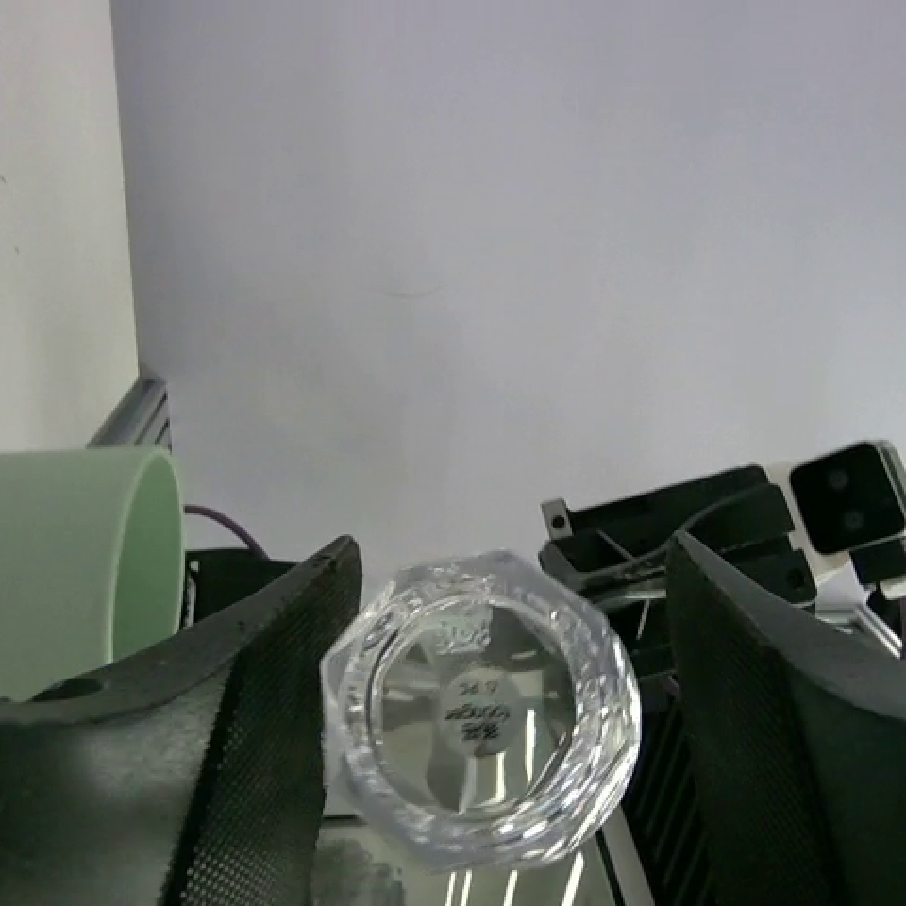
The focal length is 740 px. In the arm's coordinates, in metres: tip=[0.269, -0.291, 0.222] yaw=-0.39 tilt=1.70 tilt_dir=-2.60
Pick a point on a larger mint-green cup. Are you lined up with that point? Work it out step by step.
Larger mint-green cup: pixel (40, 557)
Spot straight below the gripper: left of the image
Gap right in the image ≈ -0.058 m, after correcting for the viewing angle (in raw pixels, the point is right of the landing spot)
Gap up in the image ≈ 0.004 m
Image right, in the arm's axes = (cos(yaw), sin(yaw)) = (cos(-0.39), sin(-0.39)) = (0.925, -0.380)
Image up, in the arm's axes = (-sin(yaw), cos(yaw)) = (0.380, 0.925)
Move = gap right × image right + gap up × image up = -0.058 × (0.925, -0.380) + 0.004 × (0.380, 0.925) = (-0.052, 0.026) m
Goal = tip + move = (0.269, -0.291) + (-0.052, 0.026) = (0.217, -0.265) m
Distance to move = √((-0.052)² + 0.026²) = 0.058 m
Lined up (within 0.02 m)? 0.058 ≥ 0.02, so no
